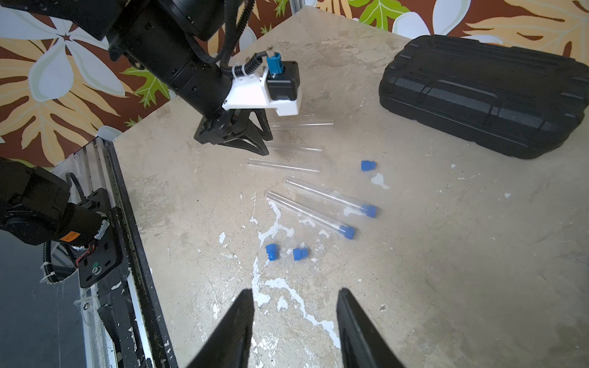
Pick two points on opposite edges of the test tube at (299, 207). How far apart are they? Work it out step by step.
Real size ~ 16.0 cm
Edges: (267, 192), (353, 234)
Apparent size = sqrt((353 - 267)**2 + (234 - 192)**2) = 96 px
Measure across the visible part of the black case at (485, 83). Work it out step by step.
Real size ~ 14.7 cm
Edges: (474, 141), (494, 45)
Apparent size = sqrt((494 - 474)**2 + (141 - 45)**2) = 98 px
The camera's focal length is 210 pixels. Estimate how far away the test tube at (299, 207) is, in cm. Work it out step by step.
Depth = focal length * real size / apparent size = 210 * 16.0 / 96 = 35.0 cm
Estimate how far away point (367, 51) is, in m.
0.49
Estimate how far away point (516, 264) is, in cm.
24.5
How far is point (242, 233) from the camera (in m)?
0.34
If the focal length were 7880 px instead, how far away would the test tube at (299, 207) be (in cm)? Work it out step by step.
Depth = focal length * real size / apparent size = 7880 * 16.0 / 96 = 1313.3 cm
